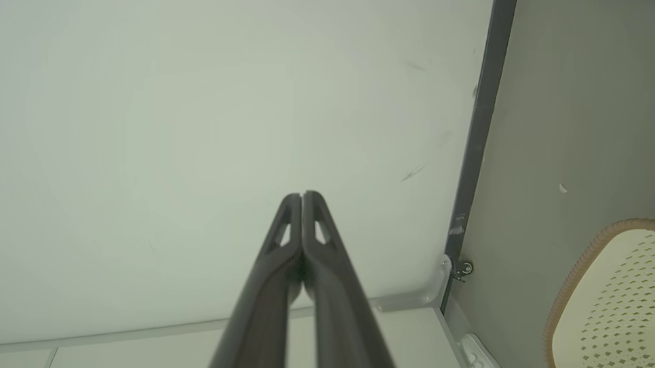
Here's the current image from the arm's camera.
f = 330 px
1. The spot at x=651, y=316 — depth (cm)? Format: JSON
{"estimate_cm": 44.9}
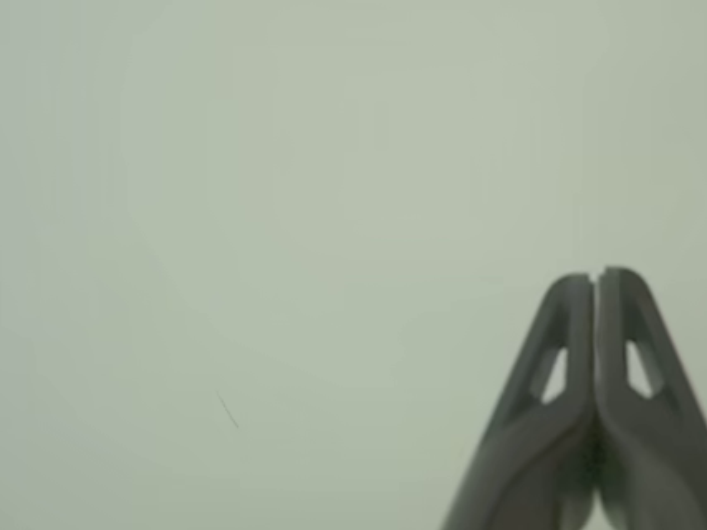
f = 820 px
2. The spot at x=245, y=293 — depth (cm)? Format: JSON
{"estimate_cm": 81.6}
